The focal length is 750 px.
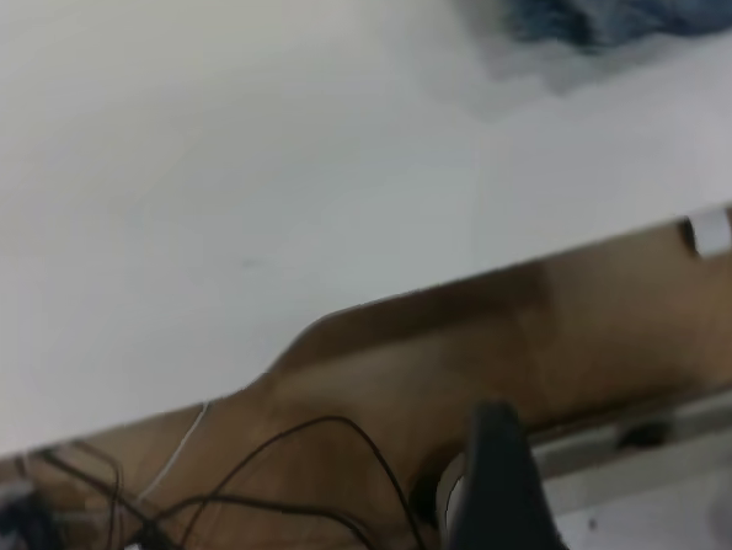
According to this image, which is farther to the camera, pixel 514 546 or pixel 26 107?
pixel 26 107

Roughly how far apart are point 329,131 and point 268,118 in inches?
1.31

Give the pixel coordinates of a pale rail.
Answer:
[655, 447]

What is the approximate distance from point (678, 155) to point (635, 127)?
25mm

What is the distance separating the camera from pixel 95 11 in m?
0.422

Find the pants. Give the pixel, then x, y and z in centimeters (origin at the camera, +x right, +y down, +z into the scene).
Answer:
(618, 11), at (12.7, -13.3, 38.4)

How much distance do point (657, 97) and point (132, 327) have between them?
293 millimetres

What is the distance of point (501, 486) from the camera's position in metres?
0.097

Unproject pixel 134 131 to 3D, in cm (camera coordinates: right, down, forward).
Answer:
(-12.5, -7.8, 41.1)

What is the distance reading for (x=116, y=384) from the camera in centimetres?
39.1

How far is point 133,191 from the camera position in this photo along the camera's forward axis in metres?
0.406

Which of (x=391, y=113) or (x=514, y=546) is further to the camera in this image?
(x=391, y=113)

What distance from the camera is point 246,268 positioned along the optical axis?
0.392 metres

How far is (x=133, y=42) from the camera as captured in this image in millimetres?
418

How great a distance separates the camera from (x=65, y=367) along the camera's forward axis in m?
0.396

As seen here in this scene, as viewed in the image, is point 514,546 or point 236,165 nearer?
point 514,546

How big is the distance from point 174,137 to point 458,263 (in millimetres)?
167

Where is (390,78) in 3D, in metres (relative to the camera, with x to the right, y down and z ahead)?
(0.013, -0.104, 0.401)

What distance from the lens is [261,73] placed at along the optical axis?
409 mm
